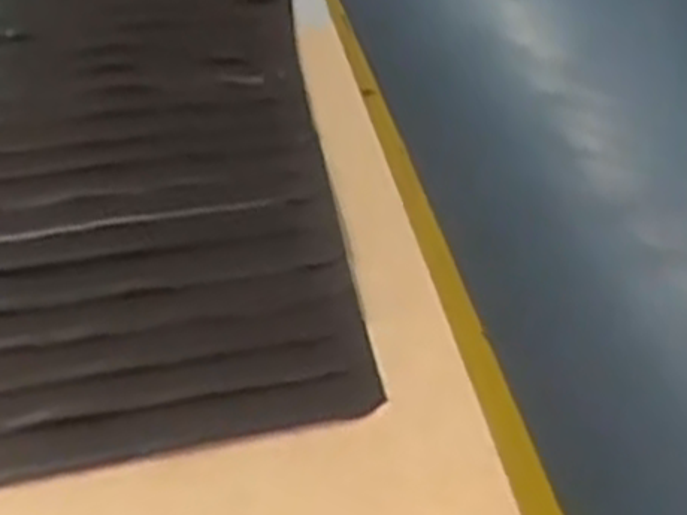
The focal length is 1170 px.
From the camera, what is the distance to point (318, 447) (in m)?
0.416

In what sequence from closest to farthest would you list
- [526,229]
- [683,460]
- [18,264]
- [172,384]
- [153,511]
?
1. [153,511]
2. [172,384]
3. [18,264]
4. [683,460]
5. [526,229]

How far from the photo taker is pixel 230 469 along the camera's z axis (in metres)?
0.410

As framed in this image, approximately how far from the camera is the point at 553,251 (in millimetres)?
1705

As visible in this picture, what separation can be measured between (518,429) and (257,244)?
0.963 metres

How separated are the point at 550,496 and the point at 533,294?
16.42 inches

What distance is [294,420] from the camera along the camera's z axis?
1.393 feet

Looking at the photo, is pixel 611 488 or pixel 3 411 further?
pixel 611 488

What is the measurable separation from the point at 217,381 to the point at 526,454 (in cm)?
98.2

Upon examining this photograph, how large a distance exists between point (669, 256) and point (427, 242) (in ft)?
1.203

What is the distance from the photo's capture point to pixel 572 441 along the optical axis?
1591mm

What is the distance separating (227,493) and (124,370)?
73 mm

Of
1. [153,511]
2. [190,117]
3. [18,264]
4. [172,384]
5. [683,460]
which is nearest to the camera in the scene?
[153,511]

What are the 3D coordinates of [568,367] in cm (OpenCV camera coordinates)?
(31.6, 15.5, 164.1)

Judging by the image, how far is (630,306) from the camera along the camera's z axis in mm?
1659

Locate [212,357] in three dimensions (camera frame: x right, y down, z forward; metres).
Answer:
(-0.049, 0.038, 0.451)

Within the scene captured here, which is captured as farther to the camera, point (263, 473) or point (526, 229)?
point (526, 229)

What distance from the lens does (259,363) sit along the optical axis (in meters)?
0.446

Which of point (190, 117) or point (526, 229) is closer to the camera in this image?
point (190, 117)

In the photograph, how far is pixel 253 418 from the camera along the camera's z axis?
16.83 inches

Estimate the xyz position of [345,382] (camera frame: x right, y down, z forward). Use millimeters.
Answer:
(1, 46, 436)

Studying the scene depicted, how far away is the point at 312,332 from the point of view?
457 mm

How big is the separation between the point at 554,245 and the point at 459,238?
14.1 cm
